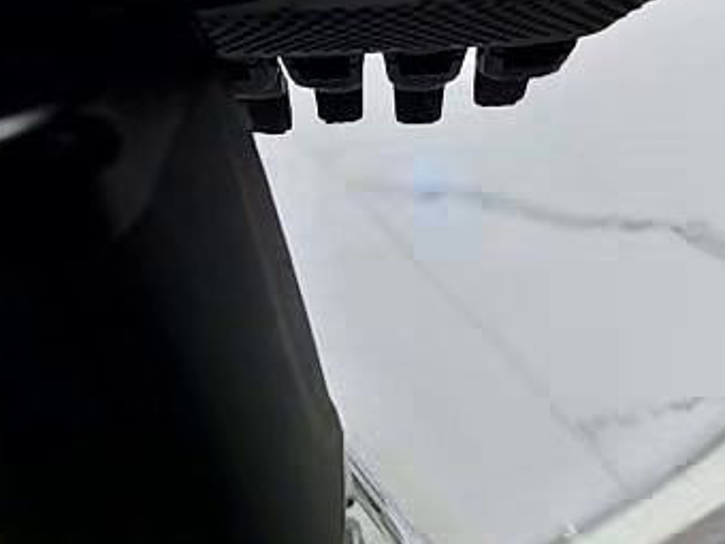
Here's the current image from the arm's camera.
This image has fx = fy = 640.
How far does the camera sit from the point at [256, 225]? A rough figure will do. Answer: 7 cm
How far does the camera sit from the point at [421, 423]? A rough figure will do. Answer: 54 cm
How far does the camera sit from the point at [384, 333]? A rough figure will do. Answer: 55 cm
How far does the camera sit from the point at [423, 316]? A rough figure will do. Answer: 54 cm
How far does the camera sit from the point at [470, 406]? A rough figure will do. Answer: 53 cm
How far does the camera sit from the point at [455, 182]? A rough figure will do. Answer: 52 cm
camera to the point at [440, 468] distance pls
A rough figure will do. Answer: 54 cm
